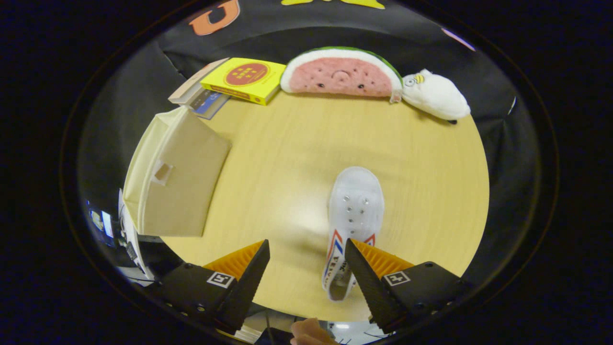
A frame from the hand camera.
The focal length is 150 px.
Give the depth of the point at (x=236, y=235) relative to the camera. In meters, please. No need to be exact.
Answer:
Relative to the camera, the point at (x=236, y=235) sits at a depth of 0.26 m.
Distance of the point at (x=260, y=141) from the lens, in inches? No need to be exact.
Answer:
The point at (x=260, y=141) appears at a camera distance of 13 in.
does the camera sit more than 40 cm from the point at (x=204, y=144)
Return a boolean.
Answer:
False
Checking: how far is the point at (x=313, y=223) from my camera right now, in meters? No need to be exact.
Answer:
From the viewpoint of this photo, the point at (x=313, y=223) is 0.25 m away.
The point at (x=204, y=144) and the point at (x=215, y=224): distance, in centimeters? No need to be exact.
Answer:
distance from the point at (x=204, y=144) to the point at (x=215, y=224) is roughly 19 cm
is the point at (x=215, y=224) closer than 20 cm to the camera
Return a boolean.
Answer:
False
